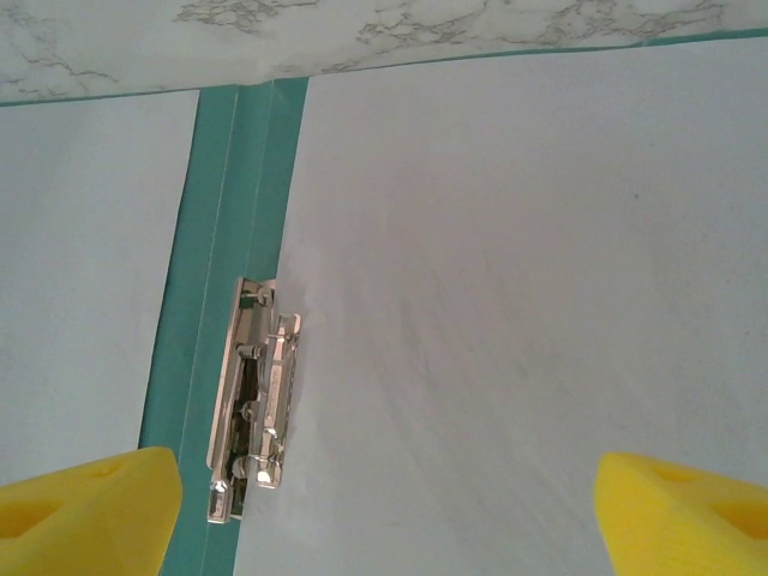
* **Euclidean distance to the files at (516, 301) from fingertips:** 10.8 centimetres
* **TCP lateral offset to the metal clip at (255, 402):** 5.5 centimetres left
* **the metal clip at (255, 402) forward offset from the gripper tips along the gripper's axis:** 8.9 centimetres
